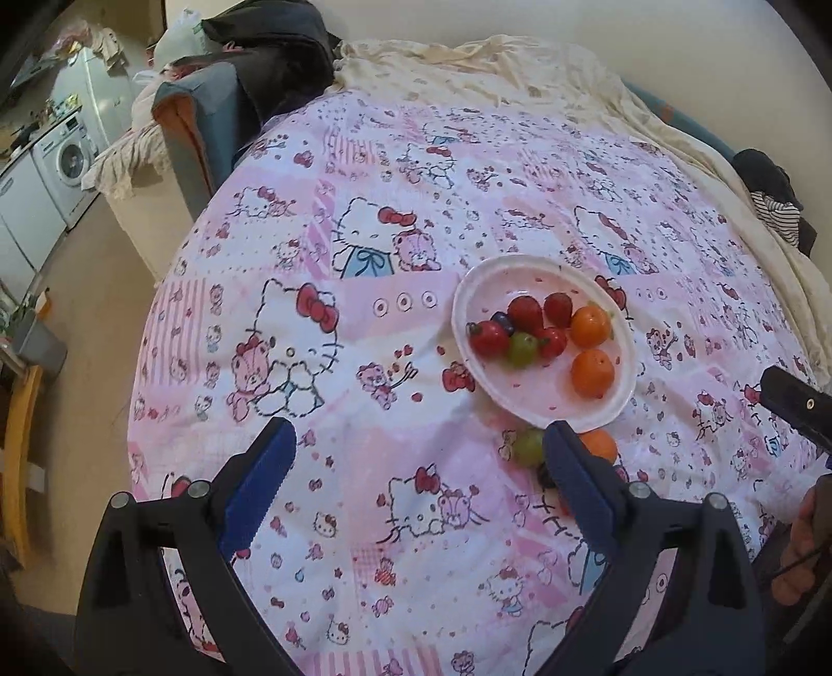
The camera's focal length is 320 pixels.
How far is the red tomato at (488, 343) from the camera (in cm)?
27.7
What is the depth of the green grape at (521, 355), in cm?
26.8
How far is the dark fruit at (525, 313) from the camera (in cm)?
30.4
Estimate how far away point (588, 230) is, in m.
0.394
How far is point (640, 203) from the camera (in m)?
0.469
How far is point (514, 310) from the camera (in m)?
0.290
